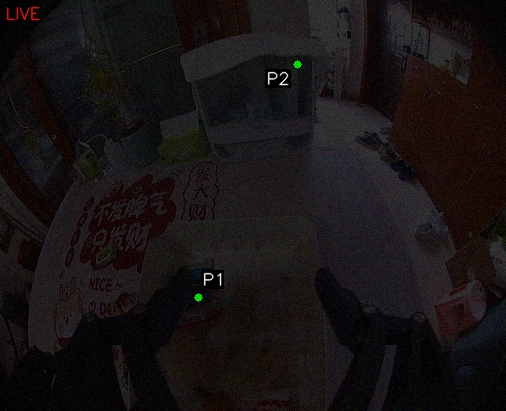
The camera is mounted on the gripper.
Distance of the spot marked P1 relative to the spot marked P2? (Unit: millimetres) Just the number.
451

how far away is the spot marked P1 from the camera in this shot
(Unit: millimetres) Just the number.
269

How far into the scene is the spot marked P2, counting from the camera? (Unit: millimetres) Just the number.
279

